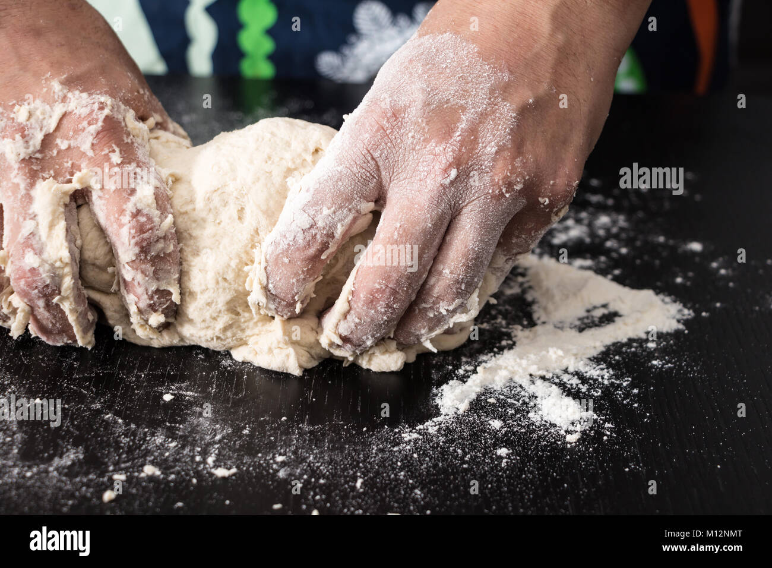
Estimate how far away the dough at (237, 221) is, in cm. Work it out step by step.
Edge pixels: (105, 318), (479, 298)
True span ≈ 15.9 cm
Span in the image = √((479 − 105)² + (318 − 298)²) = 375 px
Focal length ≈ 1190 px
Depth = focal length × true span / span in the image = 1190 × 15.9 / 375 = 50.5 cm
